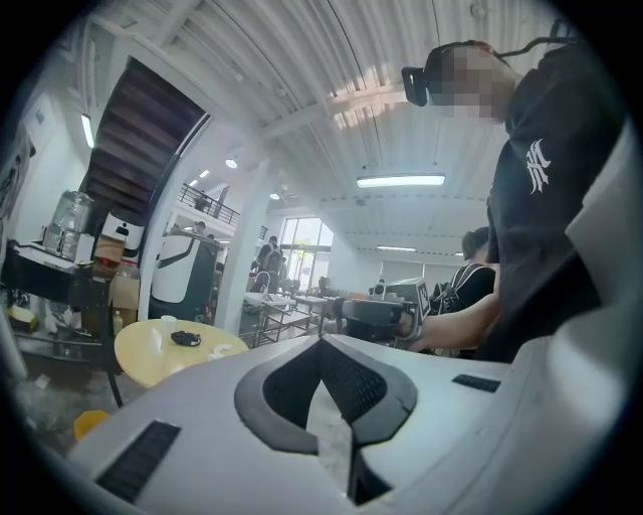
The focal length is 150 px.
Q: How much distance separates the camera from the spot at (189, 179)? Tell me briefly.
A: The spot at (189, 179) has a depth from the camera of 5.37m.
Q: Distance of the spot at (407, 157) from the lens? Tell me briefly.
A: The spot at (407, 157) appears at a camera distance of 1.65m.
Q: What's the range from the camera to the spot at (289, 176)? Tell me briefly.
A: From the lens, the spot at (289, 176) is about 2.16m away.
